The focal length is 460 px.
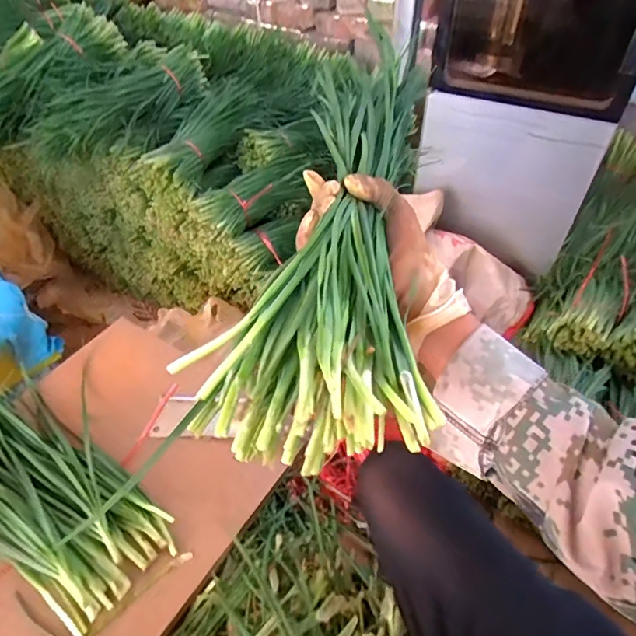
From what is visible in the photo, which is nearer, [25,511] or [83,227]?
[25,511]

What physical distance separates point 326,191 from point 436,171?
727 millimetres

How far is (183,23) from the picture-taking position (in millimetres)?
1616

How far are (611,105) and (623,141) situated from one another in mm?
373

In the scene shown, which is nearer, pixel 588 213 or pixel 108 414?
pixel 108 414

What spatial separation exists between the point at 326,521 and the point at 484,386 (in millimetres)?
353

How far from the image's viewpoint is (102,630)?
1.646 ft

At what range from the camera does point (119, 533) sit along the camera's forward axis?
0.567m

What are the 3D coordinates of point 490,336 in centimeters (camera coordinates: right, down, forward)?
(13.9, 1.5, 37.4)

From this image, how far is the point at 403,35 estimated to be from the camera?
92.8cm

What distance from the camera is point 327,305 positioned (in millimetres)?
300

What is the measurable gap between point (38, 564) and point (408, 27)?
3.418 ft

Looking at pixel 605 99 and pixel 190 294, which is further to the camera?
pixel 190 294

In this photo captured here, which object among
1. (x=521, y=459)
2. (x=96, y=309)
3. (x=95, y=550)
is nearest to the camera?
(x=521, y=459)

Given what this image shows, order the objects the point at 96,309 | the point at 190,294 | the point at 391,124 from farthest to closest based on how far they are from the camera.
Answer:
the point at 96,309, the point at 190,294, the point at 391,124

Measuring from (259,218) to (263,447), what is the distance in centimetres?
85.8

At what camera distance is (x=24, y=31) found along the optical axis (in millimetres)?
1222

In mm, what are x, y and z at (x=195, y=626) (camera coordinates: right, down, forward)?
(-137, 344, 518)

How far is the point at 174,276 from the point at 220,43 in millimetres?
883

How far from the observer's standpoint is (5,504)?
57.7 cm

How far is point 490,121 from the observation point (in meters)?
0.904

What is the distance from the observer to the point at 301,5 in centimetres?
158.5

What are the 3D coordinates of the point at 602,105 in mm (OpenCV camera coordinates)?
(505, -378, 824)
